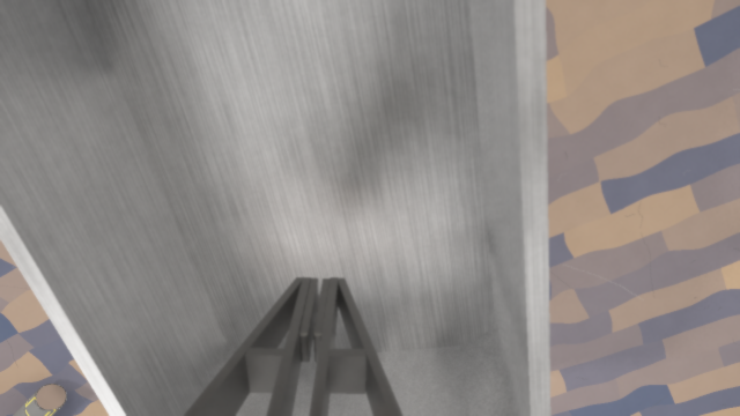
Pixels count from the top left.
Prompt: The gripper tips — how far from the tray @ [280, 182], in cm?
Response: 3.4 centimeters

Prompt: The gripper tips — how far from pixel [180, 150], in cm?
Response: 5.5 centimeters

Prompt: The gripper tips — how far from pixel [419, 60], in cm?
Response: 5.8 centimeters

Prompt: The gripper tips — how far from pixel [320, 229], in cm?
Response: 2.7 centimeters

